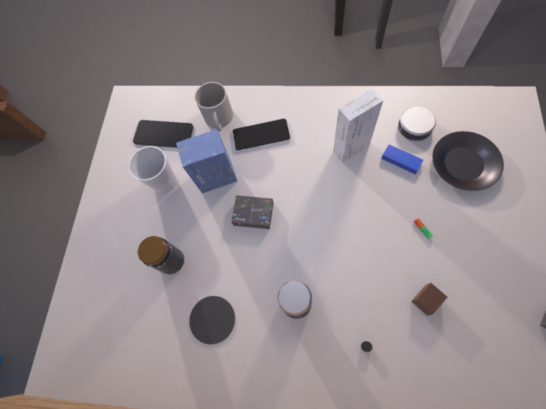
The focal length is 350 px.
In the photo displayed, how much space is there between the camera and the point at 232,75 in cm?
220.4

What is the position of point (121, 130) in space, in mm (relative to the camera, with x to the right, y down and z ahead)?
(-425, -208, 988)

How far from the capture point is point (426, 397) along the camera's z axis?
0.689 metres

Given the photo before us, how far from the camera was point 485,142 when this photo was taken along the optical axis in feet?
2.785

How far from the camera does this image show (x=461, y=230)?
31.42 inches

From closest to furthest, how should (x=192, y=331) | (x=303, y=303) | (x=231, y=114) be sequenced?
(x=303, y=303) → (x=192, y=331) → (x=231, y=114)

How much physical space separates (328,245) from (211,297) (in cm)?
29.2

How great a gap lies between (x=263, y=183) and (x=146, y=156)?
293 millimetres

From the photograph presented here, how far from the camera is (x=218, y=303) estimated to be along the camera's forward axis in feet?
2.584

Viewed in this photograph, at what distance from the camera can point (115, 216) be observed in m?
0.894

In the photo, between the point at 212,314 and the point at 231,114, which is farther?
the point at 231,114

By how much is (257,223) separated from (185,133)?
33.9 centimetres

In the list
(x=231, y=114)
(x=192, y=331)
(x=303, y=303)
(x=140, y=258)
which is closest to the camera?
(x=303, y=303)

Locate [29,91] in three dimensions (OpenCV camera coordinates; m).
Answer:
(-1.610, -0.750, 2.321)

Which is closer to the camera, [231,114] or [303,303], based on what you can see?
[303,303]

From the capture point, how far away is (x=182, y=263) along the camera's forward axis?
32.25 inches

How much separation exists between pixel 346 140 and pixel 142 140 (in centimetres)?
54.7

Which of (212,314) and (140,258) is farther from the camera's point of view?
(212,314)

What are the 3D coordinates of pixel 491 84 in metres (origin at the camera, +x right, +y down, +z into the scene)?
(1.244, -0.681, 2.000)

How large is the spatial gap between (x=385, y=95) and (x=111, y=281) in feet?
2.758

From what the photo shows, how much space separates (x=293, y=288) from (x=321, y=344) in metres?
0.166

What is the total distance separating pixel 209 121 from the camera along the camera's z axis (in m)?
0.936

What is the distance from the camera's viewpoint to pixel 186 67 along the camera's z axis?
226.4 cm
